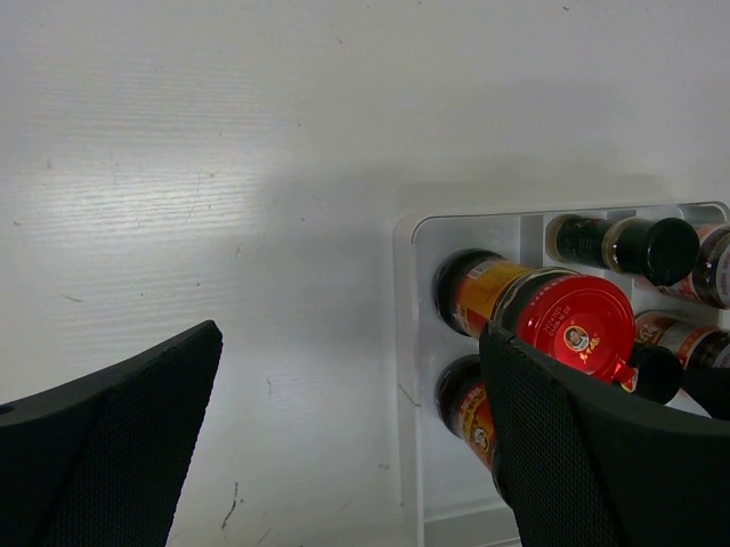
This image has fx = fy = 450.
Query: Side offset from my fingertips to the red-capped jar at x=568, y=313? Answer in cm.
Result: 10.6 right
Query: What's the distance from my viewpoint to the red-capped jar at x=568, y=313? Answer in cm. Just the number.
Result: 22.0
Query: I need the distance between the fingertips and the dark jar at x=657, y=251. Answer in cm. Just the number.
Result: 21.5
